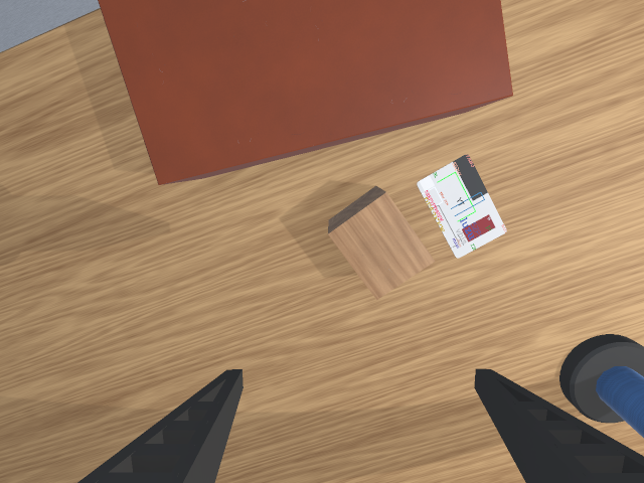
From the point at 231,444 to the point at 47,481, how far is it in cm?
22.6

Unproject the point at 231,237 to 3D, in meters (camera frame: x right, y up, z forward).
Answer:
(-0.089, 0.003, 0.374)

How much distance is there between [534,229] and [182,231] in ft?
1.123

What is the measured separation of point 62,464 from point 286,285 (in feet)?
1.122

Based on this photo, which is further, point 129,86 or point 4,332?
point 4,332

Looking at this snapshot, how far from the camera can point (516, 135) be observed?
346 mm

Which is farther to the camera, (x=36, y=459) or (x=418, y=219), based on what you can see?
(x=36, y=459)

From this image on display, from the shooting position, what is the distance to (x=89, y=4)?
99.1 centimetres

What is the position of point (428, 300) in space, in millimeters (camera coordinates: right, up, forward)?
(107, -59, 382)

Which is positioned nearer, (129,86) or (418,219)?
(129,86)

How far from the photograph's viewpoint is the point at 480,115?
1.125 ft

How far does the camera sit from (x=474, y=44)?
0.242 meters

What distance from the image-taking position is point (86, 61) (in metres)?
0.343

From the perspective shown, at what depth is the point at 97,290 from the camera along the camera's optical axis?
0.389m

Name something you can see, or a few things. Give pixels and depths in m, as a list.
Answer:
- box [297,73]: 0.249 m
- block [378,242]: 0.297 m
- card [462,206]: 0.360 m

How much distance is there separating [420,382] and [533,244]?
0.598 ft

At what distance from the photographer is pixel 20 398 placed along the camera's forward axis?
0.419 m

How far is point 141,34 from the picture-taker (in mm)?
247
